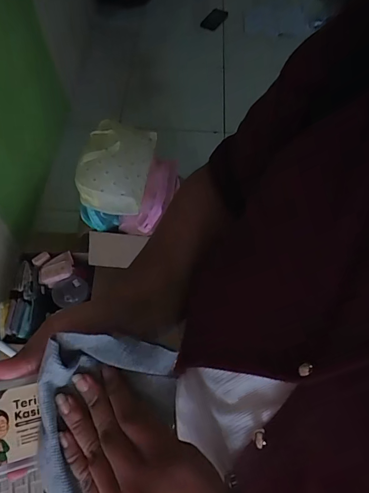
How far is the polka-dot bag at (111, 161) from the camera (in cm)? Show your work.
Opposite edges: (125, 125), (101, 211)
Actual span ≈ 20.3 cm
Span in pixels = √((125 − 101)² + (211 − 125)²) = 89 px
Focal length ≈ 370 px
Distance = focal length × actual span ÷ span in pixels = 370 × 20.3 ÷ 89 = 84.4 cm
